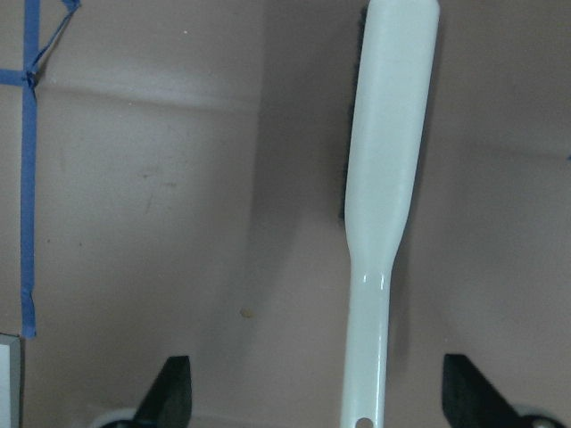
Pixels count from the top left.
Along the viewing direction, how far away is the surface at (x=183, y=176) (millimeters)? 293
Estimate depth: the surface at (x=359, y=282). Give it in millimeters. 244
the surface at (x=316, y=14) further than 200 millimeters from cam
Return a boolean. True
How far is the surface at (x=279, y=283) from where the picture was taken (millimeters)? 308
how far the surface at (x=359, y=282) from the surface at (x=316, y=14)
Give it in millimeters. 176
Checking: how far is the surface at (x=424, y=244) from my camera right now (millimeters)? 301
